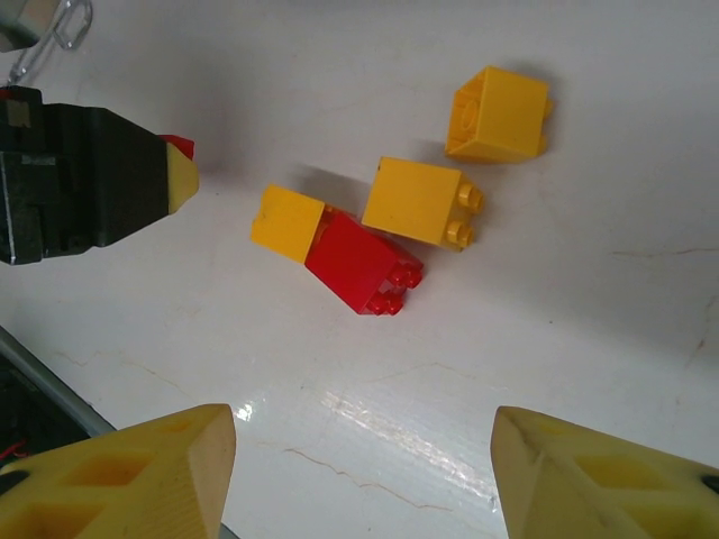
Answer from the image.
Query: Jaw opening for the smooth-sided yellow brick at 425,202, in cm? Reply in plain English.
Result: The width across the smooth-sided yellow brick at 425,202 works out to 3.1 cm.
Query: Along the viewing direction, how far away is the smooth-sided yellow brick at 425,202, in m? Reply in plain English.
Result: Measured from the camera, the smooth-sided yellow brick at 425,202 is 0.184 m away.
